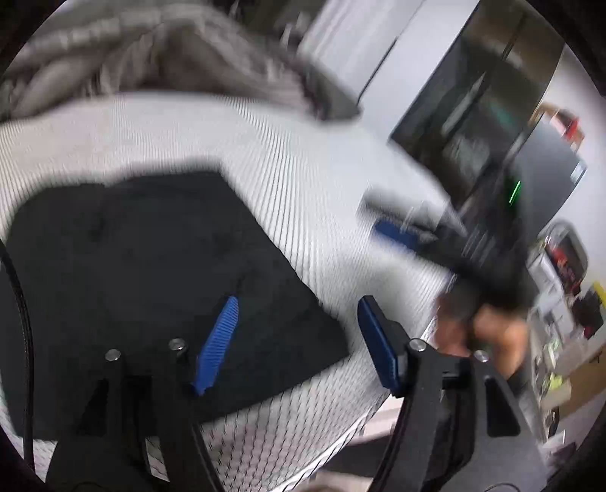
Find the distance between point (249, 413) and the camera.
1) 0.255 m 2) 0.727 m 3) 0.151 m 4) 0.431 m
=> 3) 0.151 m
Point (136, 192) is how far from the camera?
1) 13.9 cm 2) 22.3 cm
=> 2) 22.3 cm
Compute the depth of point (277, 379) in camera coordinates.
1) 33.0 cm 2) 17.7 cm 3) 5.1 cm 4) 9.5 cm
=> 2) 17.7 cm
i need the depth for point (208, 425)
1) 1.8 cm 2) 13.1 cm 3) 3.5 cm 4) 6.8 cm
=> 2) 13.1 cm
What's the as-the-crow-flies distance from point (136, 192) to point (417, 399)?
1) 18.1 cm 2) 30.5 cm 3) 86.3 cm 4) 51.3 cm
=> 2) 30.5 cm
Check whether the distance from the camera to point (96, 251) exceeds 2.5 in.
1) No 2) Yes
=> 2) Yes
